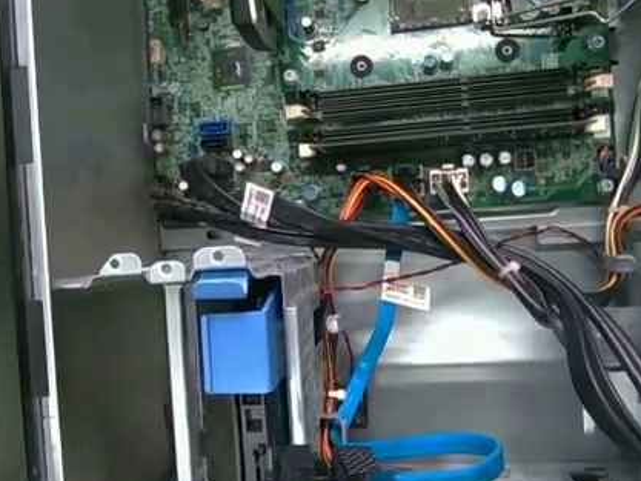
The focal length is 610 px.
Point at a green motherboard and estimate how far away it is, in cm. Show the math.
Location: (322, 54)
Edge pixels: (149, 39), (612, 39)
Size in pixels = 612 - 149 = 463 px
True size ≈ 24.8 cm
Distance from the camera = focal length * true size / size in pixels = 610 * 24.8 / 463 = 32.7 cm
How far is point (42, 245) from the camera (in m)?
0.20
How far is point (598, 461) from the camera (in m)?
0.33
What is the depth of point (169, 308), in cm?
20.5
